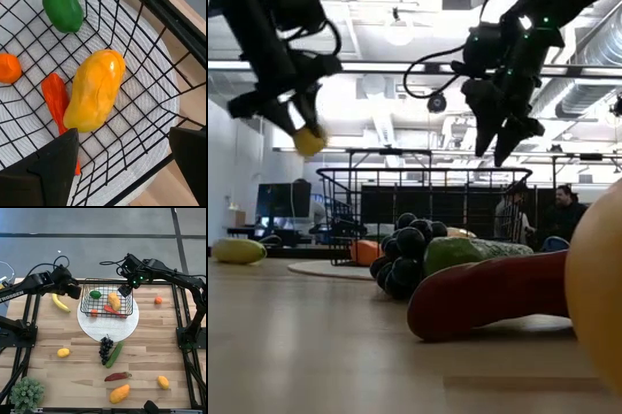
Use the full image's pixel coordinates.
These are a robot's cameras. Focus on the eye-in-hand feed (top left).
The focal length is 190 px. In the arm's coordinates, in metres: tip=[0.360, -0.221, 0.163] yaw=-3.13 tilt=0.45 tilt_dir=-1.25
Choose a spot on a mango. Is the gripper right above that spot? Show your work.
Mango: at (92, 90)
Spot straight below the gripper: (130, 123)
Error right in the image ≈ -0.045 m
Error up in the image ≈ 0.042 m
Image right, in the arm's axes = (cos(yaw), sin(yaw)) = (cos(-3.13), sin(-3.13)) = (-1.000, -0.012)
Image up, in the arm's axes = (-sin(yaw), cos(yaw)) = (0.012, -1.000)
Move = error right × image right + error up × image up = -0.045 × (-1.000, -0.012) + 0.042 × (0.012, -1.000) = (0.046, -0.041) m
Goal = tip + move = (0.360, -0.221) + (0.046, -0.041) = (0.406, -0.262) m
Distance to move = √(0.046² + (-0.041)²) = 0.062 m
Lined up (within 0.02 m)? 0.062 ≥ 0.02, so no
